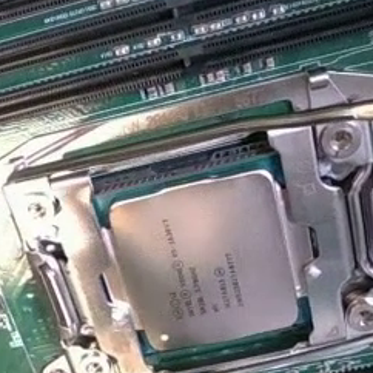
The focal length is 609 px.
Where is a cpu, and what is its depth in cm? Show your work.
Position in the image: (202, 258)
Opposite edges: (124, 285), (289, 244)
Span in the image = √((289 - 124)² + (285 - 244)²) = 170 px
Physical span ≈ 4.0 cm
Distance from the camera = focal length × physical span / span in the image = 609 × 4.0 / 170 = 14.3 cm
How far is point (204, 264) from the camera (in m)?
0.142
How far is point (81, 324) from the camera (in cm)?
15.4
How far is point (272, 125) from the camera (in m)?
0.130
